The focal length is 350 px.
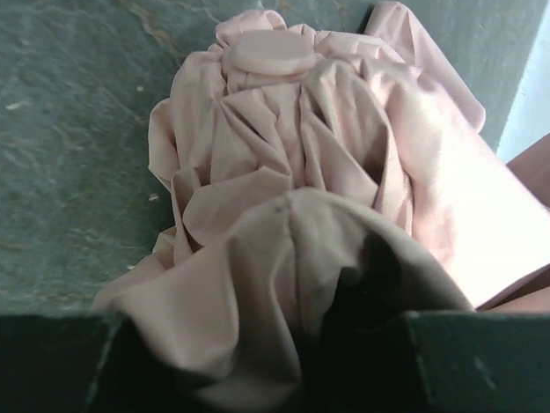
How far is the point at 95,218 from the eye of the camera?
0.325 feet

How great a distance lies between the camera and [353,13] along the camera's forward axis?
148mm

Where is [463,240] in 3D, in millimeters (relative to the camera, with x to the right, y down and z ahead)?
(45, 8, 82)

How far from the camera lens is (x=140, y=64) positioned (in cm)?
9.1

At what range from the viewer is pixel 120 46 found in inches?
3.35

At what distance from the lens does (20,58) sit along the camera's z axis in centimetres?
7.2

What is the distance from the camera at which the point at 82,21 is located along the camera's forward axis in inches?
3.04

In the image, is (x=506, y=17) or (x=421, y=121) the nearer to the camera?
(x=421, y=121)

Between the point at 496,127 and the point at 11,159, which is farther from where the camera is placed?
the point at 496,127

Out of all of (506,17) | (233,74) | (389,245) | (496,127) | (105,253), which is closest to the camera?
(389,245)

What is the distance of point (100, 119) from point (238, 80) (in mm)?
38

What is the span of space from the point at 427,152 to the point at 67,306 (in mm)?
110

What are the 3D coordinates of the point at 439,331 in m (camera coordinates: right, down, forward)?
(0.016, 0.012, 0.033)

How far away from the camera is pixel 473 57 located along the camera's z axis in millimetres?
294

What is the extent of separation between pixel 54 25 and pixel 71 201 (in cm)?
4.3

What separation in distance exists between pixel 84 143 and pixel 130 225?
3.1 cm

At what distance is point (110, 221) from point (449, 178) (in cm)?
9.4

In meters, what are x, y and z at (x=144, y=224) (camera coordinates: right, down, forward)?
(-0.043, 0.006, 0.113)

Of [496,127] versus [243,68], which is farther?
[496,127]

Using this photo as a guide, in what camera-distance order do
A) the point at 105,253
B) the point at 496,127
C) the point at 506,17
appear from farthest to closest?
the point at 496,127, the point at 506,17, the point at 105,253

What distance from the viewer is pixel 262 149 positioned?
3.04 inches

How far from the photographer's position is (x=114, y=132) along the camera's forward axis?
0.306 ft

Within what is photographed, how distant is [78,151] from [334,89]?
0.217ft
